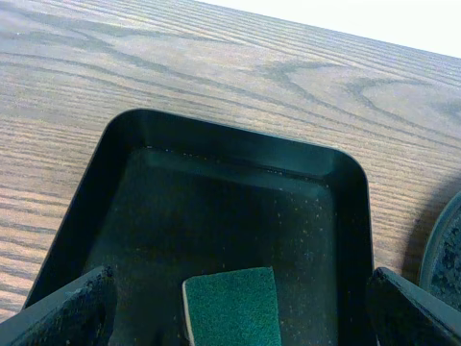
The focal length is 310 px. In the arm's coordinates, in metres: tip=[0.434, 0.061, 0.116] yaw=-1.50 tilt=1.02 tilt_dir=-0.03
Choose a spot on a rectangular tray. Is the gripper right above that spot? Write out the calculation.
Rectangular tray: pixel (206, 198)
Spot straight below the gripper: (212, 320)
Offset right in the picture ≈ -0.007 m
Offset up in the picture ≈ 0.090 m
Picture right, in the arm's axes = (cos(yaw), sin(yaw)) = (cos(-1.50), sin(-1.50)) = (0.071, -0.997)
Picture up, in the arm's axes = (-sin(yaw), cos(yaw)) = (0.997, 0.071)
Move = offset right × picture right + offset up × picture up = -0.007 × (0.071, -0.997) + 0.090 × (0.997, 0.071) = (0.089, 0.013) m
Target = tip + move = (0.434, 0.061) + (0.089, 0.013) = (0.523, 0.074) m
Length of the move = √(0.089² + 0.013²) = 0.090 m
Lined up (within 0.02 m)? 0.090 ≥ 0.02, so no
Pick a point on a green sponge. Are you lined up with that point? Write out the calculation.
Green sponge: pixel (230, 298)
Spot straight below the gripper: (212, 320)
Offset right in the picture ≈ 0.011 m
Offset up in the picture ≈ 0.011 m
Picture right, in the arm's axes = (cos(yaw), sin(yaw)) = (cos(-1.50), sin(-1.50)) = (0.071, -0.997)
Picture up, in the arm's axes = (-sin(yaw), cos(yaw)) = (0.997, 0.071)
Move = offset right × picture right + offset up × picture up = 0.011 × (0.071, -0.997) + 0.011 × (0.997, 0.071) = (0.012, -0.010) m
Target = tip + move = (0.434, 0.061) + (0.012, -0.010) = (0.446, 0.051) m
Length of the move = √(0.012² + (-0.010)²) = 0.016 m
Lined up (within 0.02 m)? 0.016 < 0.02, so yes
